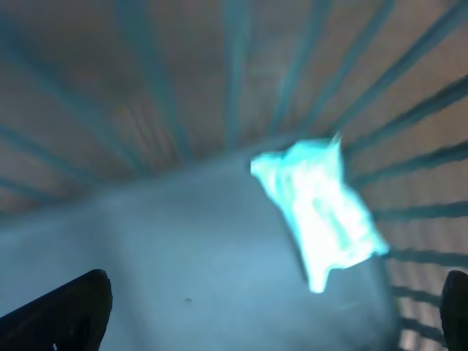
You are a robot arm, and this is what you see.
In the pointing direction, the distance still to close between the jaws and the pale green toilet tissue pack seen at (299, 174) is 0.17 m.
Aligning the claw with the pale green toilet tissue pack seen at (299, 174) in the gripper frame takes 0.02 m to the right and 0.05 m down.
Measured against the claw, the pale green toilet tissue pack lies right.
